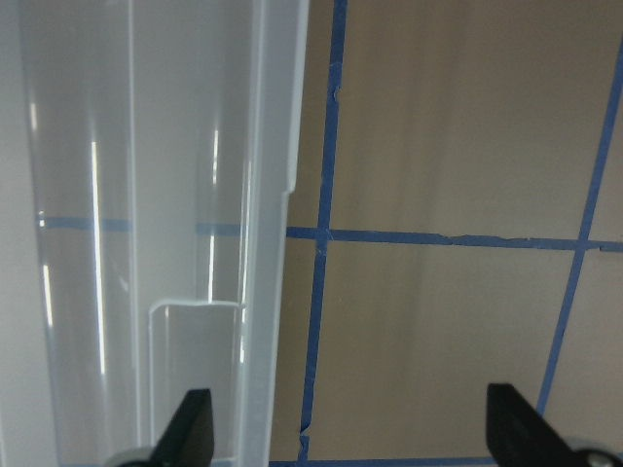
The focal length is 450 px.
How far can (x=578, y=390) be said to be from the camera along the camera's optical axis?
46.1 centimetres

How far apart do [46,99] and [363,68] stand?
0.238 meters

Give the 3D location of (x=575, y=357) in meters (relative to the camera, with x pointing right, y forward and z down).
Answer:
(0.261, 0.448, 0.123)

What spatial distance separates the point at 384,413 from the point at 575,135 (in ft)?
1.010

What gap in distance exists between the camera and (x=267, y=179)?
169 millimetres

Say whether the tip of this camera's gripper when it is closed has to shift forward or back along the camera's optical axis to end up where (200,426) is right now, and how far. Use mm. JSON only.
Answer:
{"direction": "back", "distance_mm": 30}

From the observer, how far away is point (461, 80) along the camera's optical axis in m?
0.359

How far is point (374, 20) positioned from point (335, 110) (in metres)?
0.071

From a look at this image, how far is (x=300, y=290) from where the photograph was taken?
397 millimetres

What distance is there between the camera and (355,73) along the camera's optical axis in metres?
0.350

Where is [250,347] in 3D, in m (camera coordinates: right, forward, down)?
(-0.026, 0.188, 0.047)

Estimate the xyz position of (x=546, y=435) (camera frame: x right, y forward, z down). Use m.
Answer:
(0.058, 0.112, 0.050)

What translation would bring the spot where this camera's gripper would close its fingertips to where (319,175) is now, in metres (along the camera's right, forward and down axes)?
(-0.007, 0.210, -0.105)

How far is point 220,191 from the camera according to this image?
36.5cm

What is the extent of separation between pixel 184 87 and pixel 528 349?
0.391 metres

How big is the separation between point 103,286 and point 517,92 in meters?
0.375

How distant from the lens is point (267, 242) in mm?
176

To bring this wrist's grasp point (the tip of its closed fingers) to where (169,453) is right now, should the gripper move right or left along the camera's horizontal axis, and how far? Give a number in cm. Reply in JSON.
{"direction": "left", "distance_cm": 4.7}

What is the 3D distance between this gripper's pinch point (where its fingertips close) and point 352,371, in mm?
277

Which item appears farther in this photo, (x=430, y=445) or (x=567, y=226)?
(x=430, y=445)

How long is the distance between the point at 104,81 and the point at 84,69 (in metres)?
0.016

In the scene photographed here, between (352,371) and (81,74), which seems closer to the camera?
(81,74)

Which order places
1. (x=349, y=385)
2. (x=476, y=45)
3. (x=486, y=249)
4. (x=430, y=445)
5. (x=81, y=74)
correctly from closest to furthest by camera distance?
(x=81, y=74) < (x=476, y=45) < (x=486, y=249) < (x=349, y=385) < (x=430, y=445)

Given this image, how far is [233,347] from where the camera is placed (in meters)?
0.406

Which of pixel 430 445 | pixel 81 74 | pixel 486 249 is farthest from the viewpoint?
pixel 430 445

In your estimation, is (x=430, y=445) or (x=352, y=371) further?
(x=430, y=445)

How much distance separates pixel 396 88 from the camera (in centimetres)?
35.6
